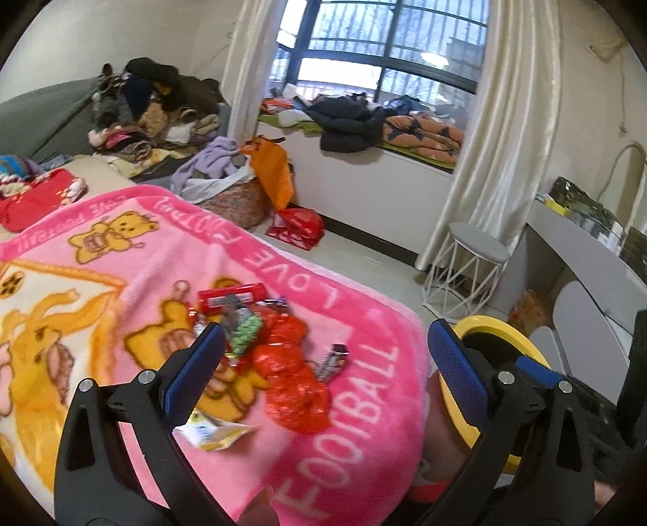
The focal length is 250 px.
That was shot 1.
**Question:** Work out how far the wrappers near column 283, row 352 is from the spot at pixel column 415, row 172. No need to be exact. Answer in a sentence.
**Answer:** That's roughly 137 cm.

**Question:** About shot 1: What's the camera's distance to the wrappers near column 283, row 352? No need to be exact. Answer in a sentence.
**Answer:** I'd estimate 22 cm.

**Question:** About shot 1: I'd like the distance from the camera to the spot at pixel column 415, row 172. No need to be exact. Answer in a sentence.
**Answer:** It's roughly 132 cm from the lens.

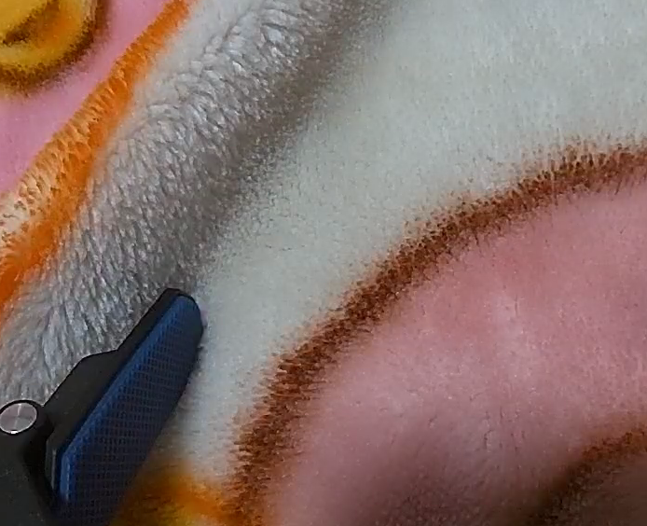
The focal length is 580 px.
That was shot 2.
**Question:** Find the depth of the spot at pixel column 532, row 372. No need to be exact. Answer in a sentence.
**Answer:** The depth is 10 cm.

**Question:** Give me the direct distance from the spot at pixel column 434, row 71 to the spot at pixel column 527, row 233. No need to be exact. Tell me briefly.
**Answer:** About 5 cm, straight-line.

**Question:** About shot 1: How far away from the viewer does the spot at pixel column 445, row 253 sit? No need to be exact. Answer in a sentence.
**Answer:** That's 118 cm.

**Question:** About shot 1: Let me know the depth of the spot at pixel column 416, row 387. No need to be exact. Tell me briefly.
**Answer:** Somewhere near 26 cm.

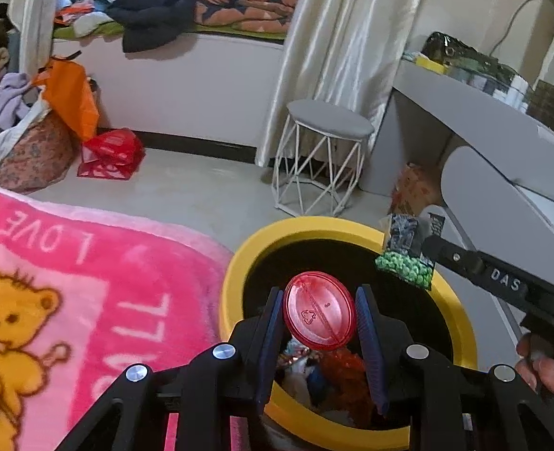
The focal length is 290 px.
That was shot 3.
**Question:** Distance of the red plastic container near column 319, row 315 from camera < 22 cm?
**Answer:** Yes.

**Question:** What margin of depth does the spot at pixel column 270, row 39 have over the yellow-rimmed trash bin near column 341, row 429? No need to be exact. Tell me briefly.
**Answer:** Just about 98 cm.

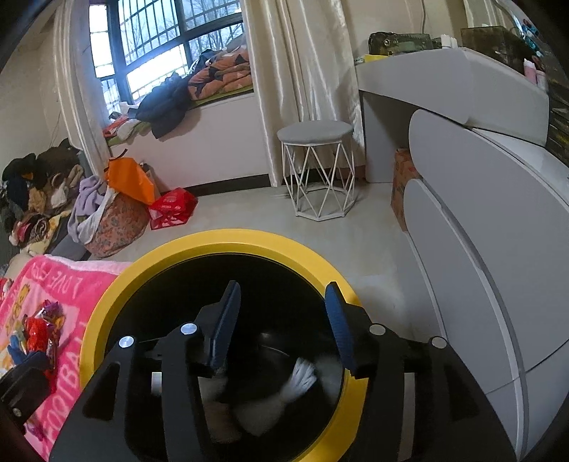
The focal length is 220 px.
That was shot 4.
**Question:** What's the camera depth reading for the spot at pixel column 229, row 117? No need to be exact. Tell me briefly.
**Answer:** Approximately 116 cm.

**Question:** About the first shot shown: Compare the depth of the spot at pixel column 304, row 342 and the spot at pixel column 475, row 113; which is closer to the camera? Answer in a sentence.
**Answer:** The spot at pixel column 304, row 342 is the nearer one.

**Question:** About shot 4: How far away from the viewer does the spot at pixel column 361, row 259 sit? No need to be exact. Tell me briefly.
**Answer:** Looks like 86 cm.

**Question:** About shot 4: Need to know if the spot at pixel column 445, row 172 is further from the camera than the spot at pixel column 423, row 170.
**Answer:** No.

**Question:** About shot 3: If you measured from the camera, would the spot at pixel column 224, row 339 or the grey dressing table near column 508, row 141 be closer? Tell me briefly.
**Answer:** Going with the spot at pixel column 224, row 339.

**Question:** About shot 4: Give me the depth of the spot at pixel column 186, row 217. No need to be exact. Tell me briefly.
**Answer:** Depth: 135 cm.

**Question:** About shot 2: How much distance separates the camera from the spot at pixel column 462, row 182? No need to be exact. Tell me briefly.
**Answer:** Looks like 11 cm.

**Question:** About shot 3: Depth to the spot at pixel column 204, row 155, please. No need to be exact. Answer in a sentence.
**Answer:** I'd say 152 cm.

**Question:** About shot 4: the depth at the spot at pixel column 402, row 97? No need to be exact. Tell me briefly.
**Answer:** Somewhere near 45 cm.

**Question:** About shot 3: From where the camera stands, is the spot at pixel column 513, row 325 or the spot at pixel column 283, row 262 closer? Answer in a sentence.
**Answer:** It looks like the spot at pixel column 283, row 262 is nearer.

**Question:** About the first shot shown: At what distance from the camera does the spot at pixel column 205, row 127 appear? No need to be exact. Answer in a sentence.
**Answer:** I'd say 141 cm.

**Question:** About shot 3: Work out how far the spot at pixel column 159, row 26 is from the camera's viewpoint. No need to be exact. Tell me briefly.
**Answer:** 104 cm from the camera.

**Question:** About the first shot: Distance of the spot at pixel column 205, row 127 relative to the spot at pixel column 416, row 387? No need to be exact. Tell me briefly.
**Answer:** approx 182 cm

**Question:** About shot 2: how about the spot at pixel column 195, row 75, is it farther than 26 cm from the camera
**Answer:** No.

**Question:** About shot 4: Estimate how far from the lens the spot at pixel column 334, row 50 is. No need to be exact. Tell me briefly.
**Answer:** Approximately 78 cm.

